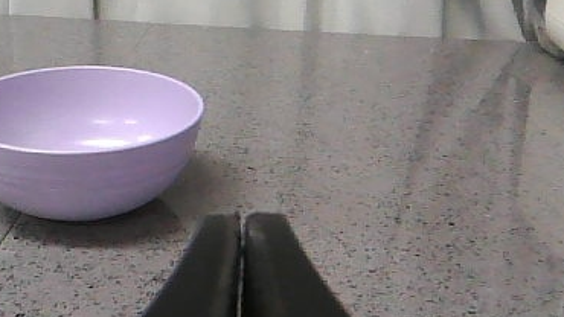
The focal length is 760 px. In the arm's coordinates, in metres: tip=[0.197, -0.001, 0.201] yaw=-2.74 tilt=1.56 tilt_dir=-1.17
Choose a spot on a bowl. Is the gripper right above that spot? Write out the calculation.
Bowl: pixel (78, 137)
Spot straight below the gripper: below the image
Offset right in the image: about -0.096 m
Offset up in the image: about 0.322 m
Image right, in the arm's axes = (cos(yaw), sin(yaw)) = (cos(-2.74), sin(-2.74)) = (-0.920, -0.391)
Image up, in the arm's axes = (-sin(yaw), cos(yaw)) = (0.391, -0.920)
Move = offset right * image right + offset up * image up = -0.096 * (-0.920, -0.391) + 0.322 * (0.391, -0.920) = (0.214, -0.259) m
New position = tip + move = (0.197, -0.001) + (0.214, -0.259) = (0.411, -0.260) m
Length of the move = sqrt(0.214^2 + (-0.259)^2) = 0.336 m
Lined up (within 0.02 m)? 0.336 >= 0.02, so no
